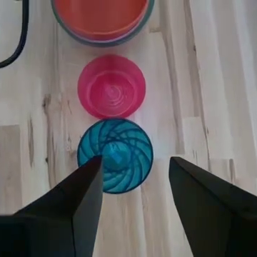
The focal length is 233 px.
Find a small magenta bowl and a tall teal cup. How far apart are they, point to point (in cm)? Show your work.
Small magenta bowl: at (110, 86), depth ≈ 43.6 cm
Tall teal cup: at (115, 155), depth ≈ 27.0 cm
Difference in the image plane ≈ 11.1 cm
Depth difference = 43.6 - 27.0 = 16.6 cm
Total distance = sqrt(difference in the image plane^2 + depth difference^2) = sqrt(11.1^2 + 16.6^2) = 20.0 cm
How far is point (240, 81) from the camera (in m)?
0.45
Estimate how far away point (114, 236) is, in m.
0.41
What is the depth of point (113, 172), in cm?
26.8
